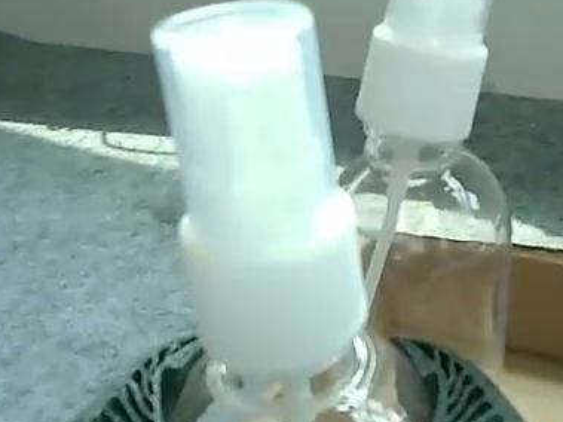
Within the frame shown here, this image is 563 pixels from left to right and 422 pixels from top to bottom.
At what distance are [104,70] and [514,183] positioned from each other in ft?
1.05

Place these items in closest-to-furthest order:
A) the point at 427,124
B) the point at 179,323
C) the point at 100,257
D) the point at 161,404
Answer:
the point at 161,404 → the point at 427,124 → the point at 179,323 → the point at 100,257

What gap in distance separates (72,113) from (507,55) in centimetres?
27.2

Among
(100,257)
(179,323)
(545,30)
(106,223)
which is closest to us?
(179,323)

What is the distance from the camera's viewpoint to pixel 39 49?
56.3 cm

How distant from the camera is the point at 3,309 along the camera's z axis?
0.28 m

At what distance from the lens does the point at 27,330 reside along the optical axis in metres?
0.27

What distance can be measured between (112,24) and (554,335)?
43.2cm

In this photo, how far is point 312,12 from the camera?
42.8 cm

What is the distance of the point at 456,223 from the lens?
0.447 ft

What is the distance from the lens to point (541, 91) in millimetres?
370

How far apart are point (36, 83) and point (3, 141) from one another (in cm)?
9.3

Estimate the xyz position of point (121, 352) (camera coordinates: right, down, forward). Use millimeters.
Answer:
(-58, 51, 247)

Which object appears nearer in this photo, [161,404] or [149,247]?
[161,404]

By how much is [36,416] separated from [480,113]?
0.871 ft

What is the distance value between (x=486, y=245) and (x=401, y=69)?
44 millimetres

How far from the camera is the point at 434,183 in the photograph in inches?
5.25

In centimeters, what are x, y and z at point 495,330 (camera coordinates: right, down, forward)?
(5.1, 2.9, 15.6)

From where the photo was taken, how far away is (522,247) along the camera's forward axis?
20.4 centimetres

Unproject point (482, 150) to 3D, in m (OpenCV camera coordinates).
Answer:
(0.101, -0.030, 0.331)

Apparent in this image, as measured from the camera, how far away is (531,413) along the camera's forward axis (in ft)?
0.64

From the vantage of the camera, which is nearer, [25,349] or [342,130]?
[25,349]
